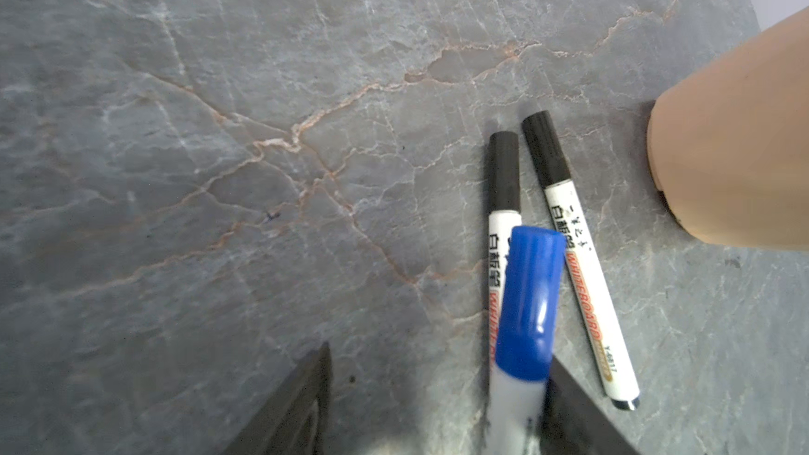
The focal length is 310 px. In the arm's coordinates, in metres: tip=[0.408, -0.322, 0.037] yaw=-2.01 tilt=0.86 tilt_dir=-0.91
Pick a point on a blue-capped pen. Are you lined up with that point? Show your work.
Blue-capped pen: pixel (525, 302)
Spot straight below the gripper: (393, 359)
Error right in the picture ≈ 0.012 m
Error up in the picture ≈ 0.020 m
Picture right, in the arm's axes = (cos(yaw), sin(yaw)) = (cos(-2.01), sin(-2.01)) = (-0.425, -0.905)
Picture up, in the arm's axes = (-sin(yaw), cos(yaw)) = (0.905, -0.425)
Move = error right × picture right + error up × picture up = 0.012 × (-0.425, -0.905) + 0.020 × (0.905, -0.425) = (0.013, -0.019) m
Target = tip + move = (0.408, -0.322) + (0.013, -0.019) = (0.421, -0.341) m
Distance to move = √(0.013² + (-0.019)²) = 0.023 m
Lined up (within 0.02 m)? 0.023 ≥ 0.02, so no
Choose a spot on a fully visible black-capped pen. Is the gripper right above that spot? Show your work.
Fully visible black-capped pen: pixel (585, 272)
Spot straight below the gripper: (393, 359)
Error right in the picture ≈ 0.093 m
Error up in the picture ≈ 0.028 m
Picture right, in the arm's axes = (cos(yaw), sin(yaw)) = (cos(-2.01), sin(-2.01)) = (-0.425, -0.905)
Picture up, in the arm's axes = (-sin(yaw), cos(yaw)) = (0.905, -0.425)
Move = error right × picture right + error up × picture up = 0.093 × (-0.425, -0.905) + 0.028 × (0.905, -0.425) = (-0.014, -0.096) m
Target = tip + move = (0.408, -0.322) + (-0.014, -0.096) = (0.394, -0.418) m
Distance to move = √((-0.014)² + (-0.096)²) = 0.097 m
Lined up (within 0.02 m)? 0.097 ≥ 0.02, so no
